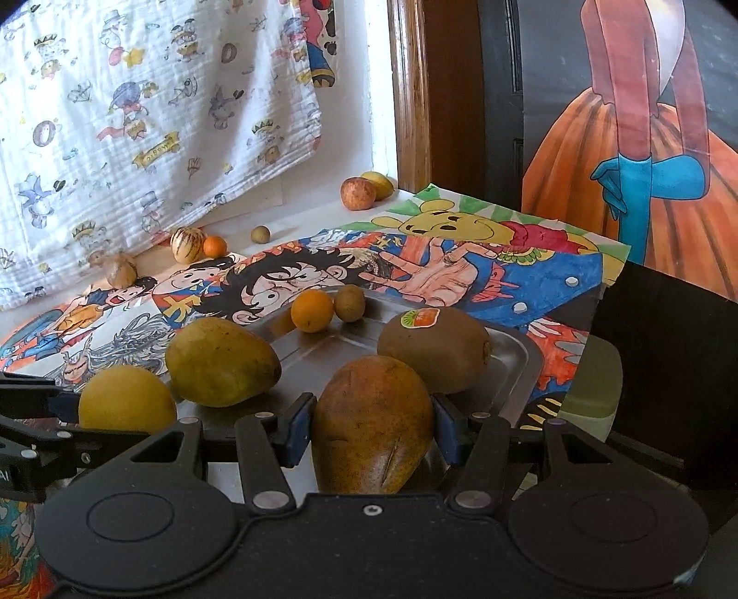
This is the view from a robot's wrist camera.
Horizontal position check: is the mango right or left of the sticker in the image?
left
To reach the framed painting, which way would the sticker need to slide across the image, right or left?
right
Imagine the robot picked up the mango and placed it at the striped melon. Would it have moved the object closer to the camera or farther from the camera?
farther
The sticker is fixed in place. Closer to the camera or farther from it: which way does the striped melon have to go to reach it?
closer
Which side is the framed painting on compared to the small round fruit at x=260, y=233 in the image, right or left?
right
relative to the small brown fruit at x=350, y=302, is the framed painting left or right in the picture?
right
